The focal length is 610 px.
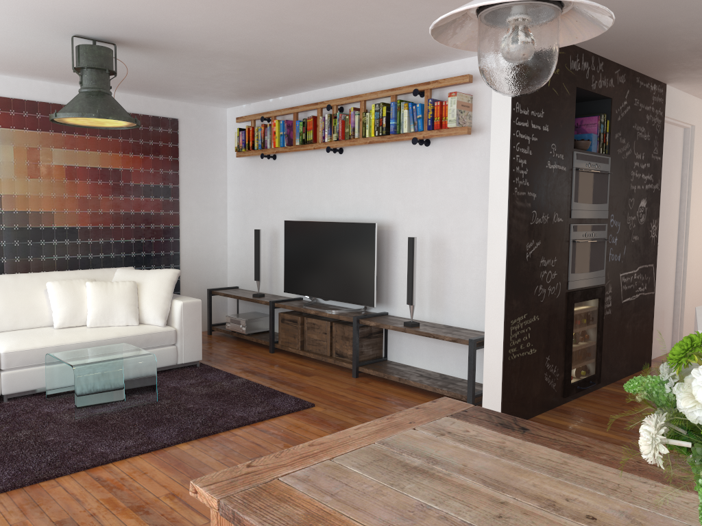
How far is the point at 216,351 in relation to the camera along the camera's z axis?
5.86 meters

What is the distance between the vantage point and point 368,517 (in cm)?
124

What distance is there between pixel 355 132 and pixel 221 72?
122cm

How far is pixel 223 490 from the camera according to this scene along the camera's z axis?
1357mm

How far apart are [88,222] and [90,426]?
271cm

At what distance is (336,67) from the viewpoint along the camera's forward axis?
4844 mm

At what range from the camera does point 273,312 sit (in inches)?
228

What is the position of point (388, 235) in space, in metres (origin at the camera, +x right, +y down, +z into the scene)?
(0.32, -0.23, 5.16)

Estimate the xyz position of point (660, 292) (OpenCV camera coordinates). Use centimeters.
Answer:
(295, 28, 580)

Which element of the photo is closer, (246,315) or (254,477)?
(254,477)

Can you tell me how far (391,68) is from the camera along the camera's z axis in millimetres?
4864

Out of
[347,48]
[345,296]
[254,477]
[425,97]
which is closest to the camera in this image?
[254,477]

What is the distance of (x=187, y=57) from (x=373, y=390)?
114 inches

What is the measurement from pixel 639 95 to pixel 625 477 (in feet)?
14.1

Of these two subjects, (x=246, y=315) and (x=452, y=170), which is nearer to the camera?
(x=452, y=170)

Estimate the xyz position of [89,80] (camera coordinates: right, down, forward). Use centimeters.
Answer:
(-174, -122, 404)

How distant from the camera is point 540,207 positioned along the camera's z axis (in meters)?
3.95

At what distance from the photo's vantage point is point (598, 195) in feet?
14.8

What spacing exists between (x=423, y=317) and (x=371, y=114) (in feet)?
5.67

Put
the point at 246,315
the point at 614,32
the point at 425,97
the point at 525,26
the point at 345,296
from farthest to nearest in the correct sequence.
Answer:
the point at 246,315 > the point at 345,296 > the point at 425,97 > the point at 614,32 > the point at 525,26

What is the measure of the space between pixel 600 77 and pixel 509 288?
1842 millimetres

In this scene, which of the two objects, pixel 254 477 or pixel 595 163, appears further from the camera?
pixel 595 163

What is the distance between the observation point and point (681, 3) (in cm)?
328
